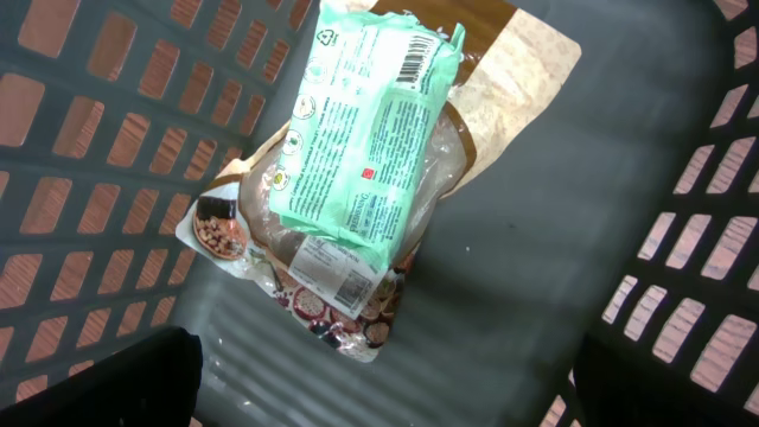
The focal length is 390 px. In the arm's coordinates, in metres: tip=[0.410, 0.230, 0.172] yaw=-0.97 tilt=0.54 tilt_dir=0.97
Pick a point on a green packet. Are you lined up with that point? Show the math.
Green packet: at (383, 63)
Where the gripper would land: (429, 279)
Offset right in the picture ≈ -0.018 m
Offset up in the picture ≈ 0.112 m
Picture right, in the arm's axes = (cos(yaw), sin(yaw)) = (cos(-0.97), sin(-0.97)) = (0.565, -0.825)
Picture up, in the arm's axes = (-sin(yaw), cos(yaw)) = (0.825, 0.565)
Move = offset right × picture right + offset up × picture up = -0.018 × (0.565, -0.825) + 0.112 × (0.825, 0.565) = (0.082, 0.078) m
Target = tip + move = (0.410, 0.230) + (0.082, 0.078) = (0.492, 0.308) m
Distance to move = √(0.082² + 0.078²) = 0.113 m
Lined up (within 0.02 m)? 0.113 ≥ 0.02, so no
